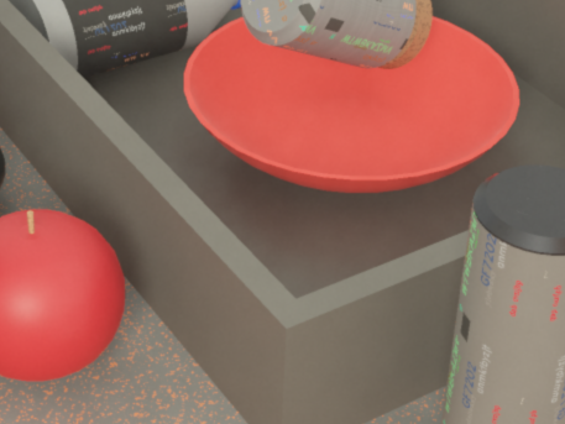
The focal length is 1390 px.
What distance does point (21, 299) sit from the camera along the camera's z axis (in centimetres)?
57.2

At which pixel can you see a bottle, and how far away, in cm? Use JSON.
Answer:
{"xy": [131, 8], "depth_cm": 78.5}

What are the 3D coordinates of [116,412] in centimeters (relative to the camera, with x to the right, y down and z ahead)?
(-7.2, 8.7, 60.3)

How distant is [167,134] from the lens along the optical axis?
0.769m

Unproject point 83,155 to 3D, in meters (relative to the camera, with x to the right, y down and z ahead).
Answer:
(-0.096, -0.028, 0.673)

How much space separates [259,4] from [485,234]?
27.1 centimetres

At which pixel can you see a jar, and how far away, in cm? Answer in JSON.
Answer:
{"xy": [334, 4], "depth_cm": 71.8}

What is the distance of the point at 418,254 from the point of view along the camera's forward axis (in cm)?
57.7

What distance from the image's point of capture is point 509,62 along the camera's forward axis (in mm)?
833

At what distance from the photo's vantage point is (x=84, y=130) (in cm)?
66.1

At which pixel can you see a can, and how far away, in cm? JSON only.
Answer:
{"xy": [524, 324], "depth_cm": 51.4}

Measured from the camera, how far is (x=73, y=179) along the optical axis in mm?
696

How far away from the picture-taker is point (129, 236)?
2.145 feet

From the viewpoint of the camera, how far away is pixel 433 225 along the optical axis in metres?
0.711
